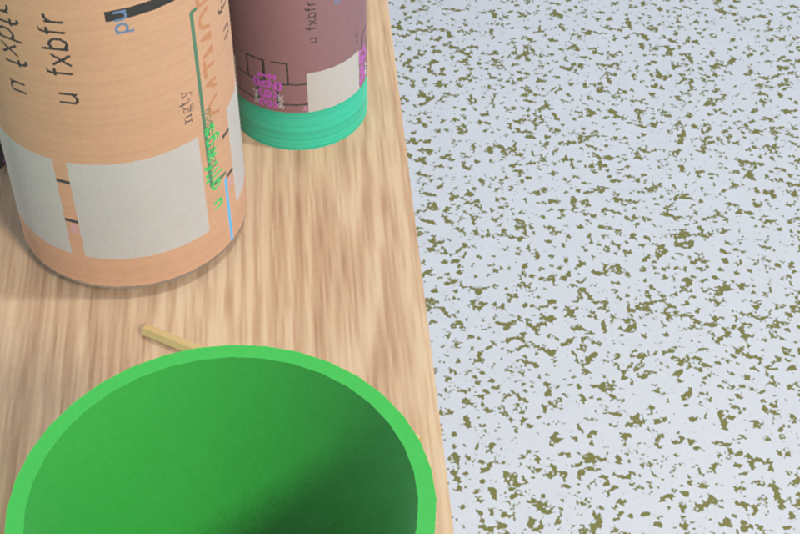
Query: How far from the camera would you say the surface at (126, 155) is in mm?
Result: 384
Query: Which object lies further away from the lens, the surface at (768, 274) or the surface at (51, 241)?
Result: surface at (768, 274)
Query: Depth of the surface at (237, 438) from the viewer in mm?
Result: 281
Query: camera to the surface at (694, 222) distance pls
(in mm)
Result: 1705
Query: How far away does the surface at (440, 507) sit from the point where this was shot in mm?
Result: 371
